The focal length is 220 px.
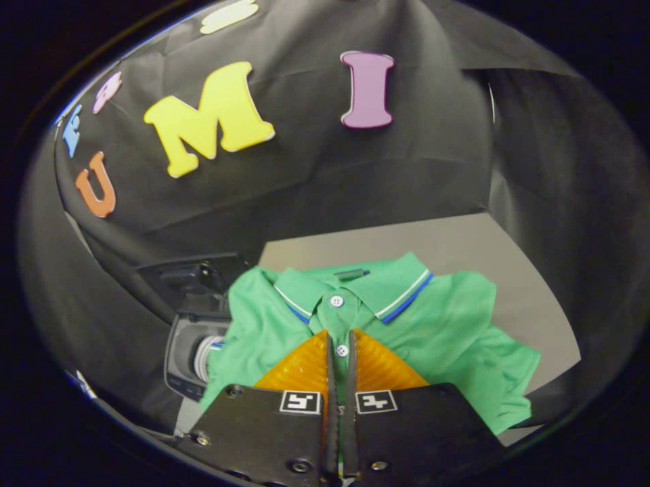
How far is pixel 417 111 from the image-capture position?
0.438 metres

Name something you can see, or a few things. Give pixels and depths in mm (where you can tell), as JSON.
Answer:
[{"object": "grey tabletop", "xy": [501, 251], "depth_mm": 211}, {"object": "green polo shirt", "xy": [447, 325]}, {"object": "washing machine", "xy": [193, 351], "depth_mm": 480}]

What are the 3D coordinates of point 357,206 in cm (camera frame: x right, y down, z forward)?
(10.1, -13.2, 66.7)

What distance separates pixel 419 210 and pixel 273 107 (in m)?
0.564

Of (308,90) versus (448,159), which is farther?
(448,159)

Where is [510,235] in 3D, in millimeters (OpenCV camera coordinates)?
(573, -33, 496)

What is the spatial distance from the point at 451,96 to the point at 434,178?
304 millimetres

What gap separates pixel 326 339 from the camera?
12.3 cm

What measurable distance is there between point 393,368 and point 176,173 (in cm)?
75.8

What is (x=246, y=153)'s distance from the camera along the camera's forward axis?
53.4 centimetres

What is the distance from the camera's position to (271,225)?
0.704 metres

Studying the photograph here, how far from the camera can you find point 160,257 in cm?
76.4

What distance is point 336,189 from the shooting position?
62.8 cm

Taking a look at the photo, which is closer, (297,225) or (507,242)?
(507,242)

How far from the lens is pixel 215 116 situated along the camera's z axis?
43.7 cm

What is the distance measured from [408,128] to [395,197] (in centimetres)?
25.1

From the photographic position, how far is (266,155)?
1.785ft

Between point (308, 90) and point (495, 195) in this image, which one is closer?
point (308, 90)
